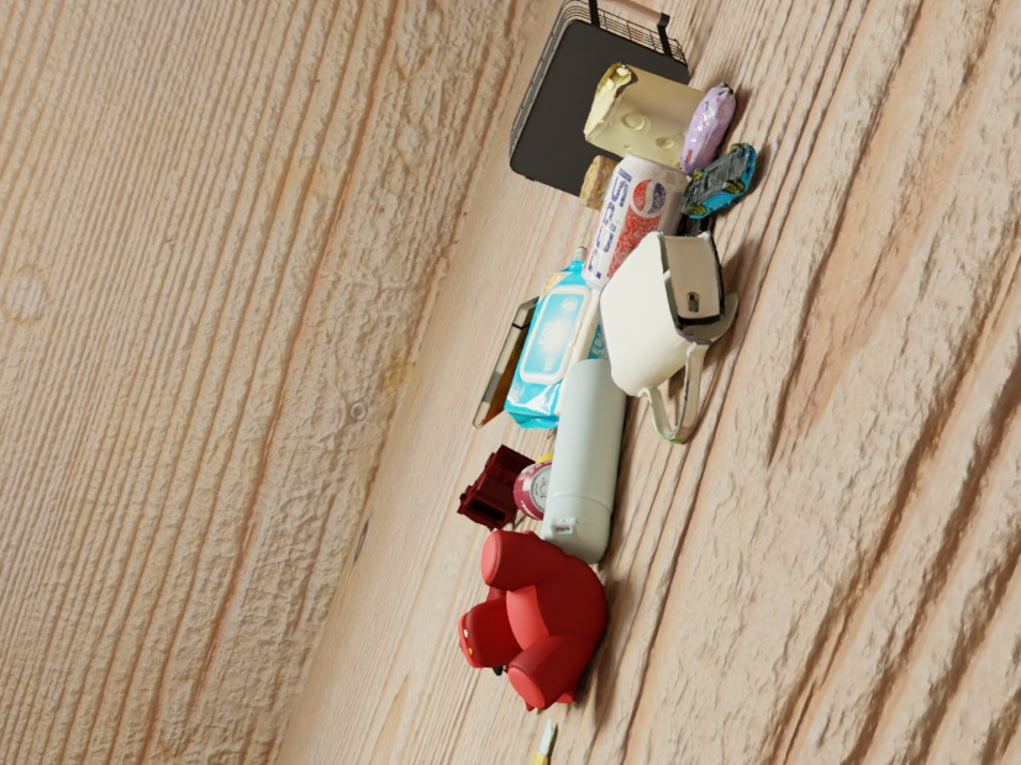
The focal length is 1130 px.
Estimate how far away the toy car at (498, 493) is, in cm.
145.4
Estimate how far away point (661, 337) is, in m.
0.965
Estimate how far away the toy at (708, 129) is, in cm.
115.4
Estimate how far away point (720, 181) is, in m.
1.032
